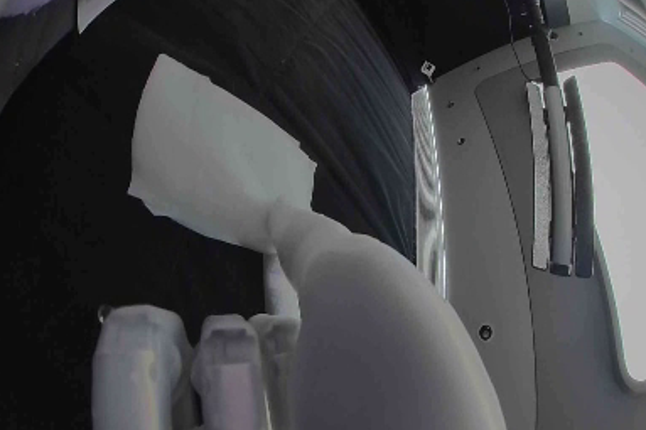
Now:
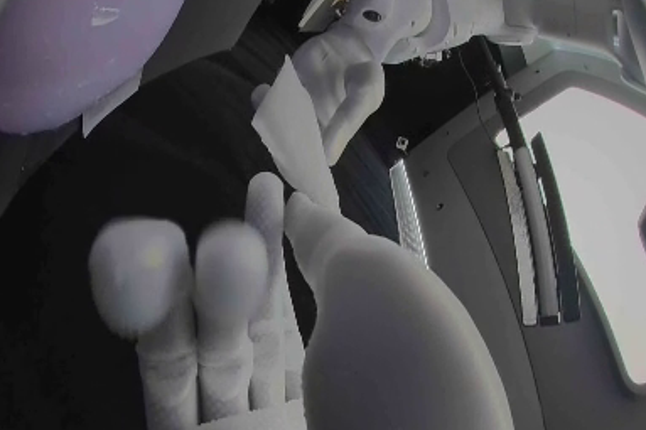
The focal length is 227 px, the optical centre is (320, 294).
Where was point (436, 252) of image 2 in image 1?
[451, 185]
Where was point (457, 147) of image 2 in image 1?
[487, 84]
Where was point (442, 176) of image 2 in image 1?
[467, 109]
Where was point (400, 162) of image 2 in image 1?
[424, 89]
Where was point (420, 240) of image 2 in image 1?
[437, 171]
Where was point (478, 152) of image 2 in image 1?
[508, 92]
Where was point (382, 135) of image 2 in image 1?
[407, 56]
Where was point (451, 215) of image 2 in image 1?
[472, 151]
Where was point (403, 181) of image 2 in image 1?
[426, 108]
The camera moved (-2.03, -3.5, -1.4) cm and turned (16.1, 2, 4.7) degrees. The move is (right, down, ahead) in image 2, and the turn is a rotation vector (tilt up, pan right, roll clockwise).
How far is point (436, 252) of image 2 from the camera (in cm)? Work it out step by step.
In image 1: (451, 185)
Lens distortion: too large to triangulate
Depth by eye ≈ 200.1 cm
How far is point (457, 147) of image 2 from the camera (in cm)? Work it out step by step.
In image 1: (487, 84)
Lens distortion: too large to triangulate
Depth by eye ≈ 224.6 cm
